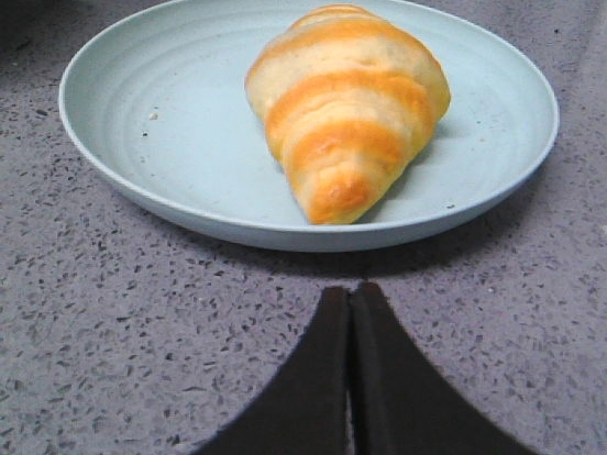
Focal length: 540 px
Is the bread too wide to fit between the fingers when they open to 120 millimeters?
No
Would the pale green plate at pixel <166, 163> have to shift to the right or to the left to be centred horizontally in the shot?
Right
The pale green plate at pixel <166, 163>: which way does the bread have to move to get there, right or left?
Left
